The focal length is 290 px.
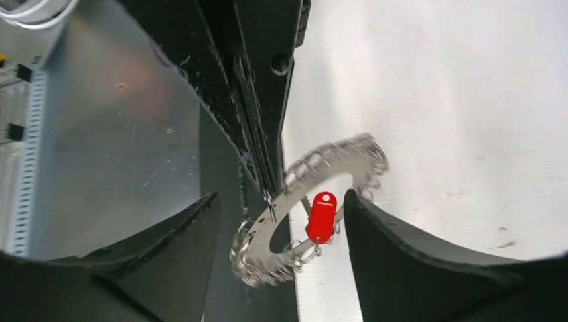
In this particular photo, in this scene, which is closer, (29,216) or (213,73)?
(213,73)

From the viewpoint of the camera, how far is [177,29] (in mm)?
100

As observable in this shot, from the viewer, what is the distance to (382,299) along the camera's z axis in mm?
90

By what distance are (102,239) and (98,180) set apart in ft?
0.326

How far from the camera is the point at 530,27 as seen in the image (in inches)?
13.48

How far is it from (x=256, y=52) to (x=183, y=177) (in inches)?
14.12

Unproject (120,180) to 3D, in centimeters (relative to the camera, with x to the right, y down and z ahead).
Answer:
(-26.6, 2.8, 46.5)

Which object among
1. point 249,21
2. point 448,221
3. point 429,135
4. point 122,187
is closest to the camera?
point 249,21

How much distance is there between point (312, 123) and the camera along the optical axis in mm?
393

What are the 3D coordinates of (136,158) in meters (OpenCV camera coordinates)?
(-0.240, -0.008, 0.465)

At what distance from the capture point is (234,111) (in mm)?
137

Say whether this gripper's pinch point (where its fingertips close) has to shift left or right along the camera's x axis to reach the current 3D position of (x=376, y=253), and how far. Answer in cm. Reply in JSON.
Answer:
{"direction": "right", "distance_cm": 3.2}

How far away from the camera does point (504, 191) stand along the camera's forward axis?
31.5 cm

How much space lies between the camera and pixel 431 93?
358 millimetres

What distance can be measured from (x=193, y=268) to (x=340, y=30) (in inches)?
15.76

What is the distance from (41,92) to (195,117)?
1.209ft

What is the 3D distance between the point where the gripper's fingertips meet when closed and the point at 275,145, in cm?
2.9

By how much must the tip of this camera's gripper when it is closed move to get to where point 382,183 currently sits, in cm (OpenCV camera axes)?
(12.0, 0.7, 20.3)

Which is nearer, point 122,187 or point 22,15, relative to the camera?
point 122,187

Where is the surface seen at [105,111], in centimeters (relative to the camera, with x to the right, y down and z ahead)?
(-31.6, -9.2, 50.6)

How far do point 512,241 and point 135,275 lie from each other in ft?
1.215

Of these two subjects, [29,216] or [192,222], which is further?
[29,216]

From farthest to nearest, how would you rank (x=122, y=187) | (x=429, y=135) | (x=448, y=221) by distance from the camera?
(x=122, y=187), (x=429, y=135), (x=448, y=221)

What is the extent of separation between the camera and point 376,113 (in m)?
0.372

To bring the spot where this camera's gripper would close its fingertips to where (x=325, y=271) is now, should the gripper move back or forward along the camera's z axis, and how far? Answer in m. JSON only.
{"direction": "forward", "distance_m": 0.203}

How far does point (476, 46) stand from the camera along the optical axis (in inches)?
13.98

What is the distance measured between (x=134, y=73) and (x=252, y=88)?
0.471 m
